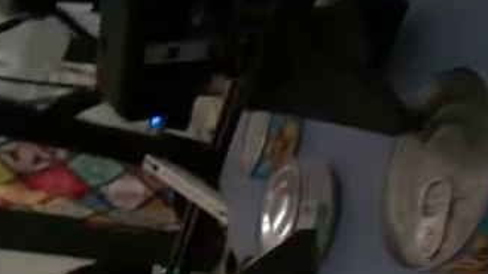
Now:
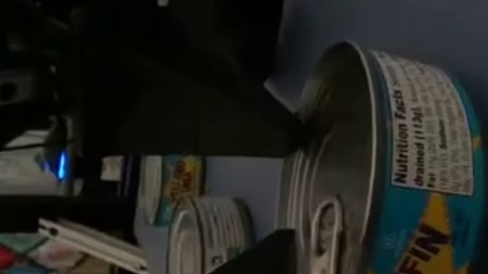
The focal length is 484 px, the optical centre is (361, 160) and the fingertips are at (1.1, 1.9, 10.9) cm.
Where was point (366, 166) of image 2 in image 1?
[481, 162]
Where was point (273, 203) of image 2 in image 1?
[376, 172]
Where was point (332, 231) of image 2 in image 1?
[441, 201]
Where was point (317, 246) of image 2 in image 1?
[423, 210]
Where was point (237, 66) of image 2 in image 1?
[365, 61]
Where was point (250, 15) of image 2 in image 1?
[375, 20]
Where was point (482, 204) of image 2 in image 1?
out of view
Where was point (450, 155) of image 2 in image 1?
out of view
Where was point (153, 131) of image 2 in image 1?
[300, 98]
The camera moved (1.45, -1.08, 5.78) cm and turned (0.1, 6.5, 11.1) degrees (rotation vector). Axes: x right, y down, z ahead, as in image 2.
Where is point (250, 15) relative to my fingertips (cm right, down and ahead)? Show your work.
Same point in image 1: (375, 20)
Lens distortion: small
With the camera's turn undone = (375, 20) rotated by (-0.1, -6.5, -11.1) degrees = (293, 25)
Shift in x = 293 - 250 = 43 px
Pixels from centre = 293 - 361 = -68 px
Depth = (focal length * move right - pixels from centre * move ahead) / shift = (484 * 1.45 - (-68) * 5.78) / 43 = (701.8 - (-393.04)) / 43 = 1094.84 / 43 = 25.5 cm
Right of the camera = (x - centre x) * depth / focal length = (250 - 361) * 25.5 / 484 = -5.8 cm
Down from the camera = (y - centre y) * depth / focal length = (15 - 160) * 25.5 / 484 = -7.6 cm
Offset = (right, down, depth) - fingertips = (-5.8, -7.6, 25.5) - (1.1, 1.9, 10.9) = (-6.9, -9.5, 14.6) cm
Between the fingers? no
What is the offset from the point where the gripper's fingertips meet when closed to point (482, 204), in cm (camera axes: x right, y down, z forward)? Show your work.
Same point in image 1: out of view, so can't triangulate
Depth: about 13.1 cm
Right of the camera = (x - centre x) * depth / focal length = (482 - 361) * 13.1 / 484 = 3.3 cm
Down from the camera = (y - centre y) * depth / focal length = (204 - 160) * 13.1 / 484 = 1.2 cm
Offset = (right, down, depth) - fingertips = (3.3, 1.2, 13.1) - (1.1, 1.9, 10.9) = (2.2, -0.7, 2.2) cm
Between the fingers? no
